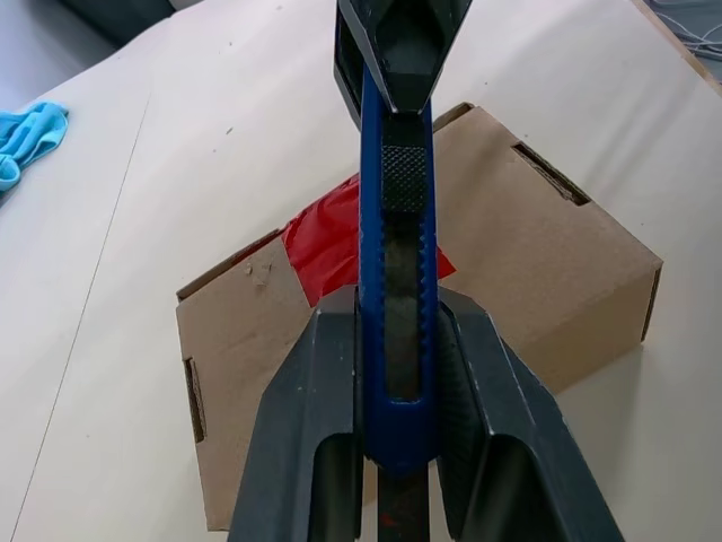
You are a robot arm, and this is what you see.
From where this photo was taken, how far away is the red tape (inches)? If something is missing from the image, reply "missing". -> 7 inches
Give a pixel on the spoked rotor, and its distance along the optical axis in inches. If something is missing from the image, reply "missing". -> missing
blue cutter visible? -> yes
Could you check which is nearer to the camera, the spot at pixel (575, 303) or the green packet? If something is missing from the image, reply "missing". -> missing
Say the depth of the spot at pixel (447, 489). Give it in inches. -> 3 inches
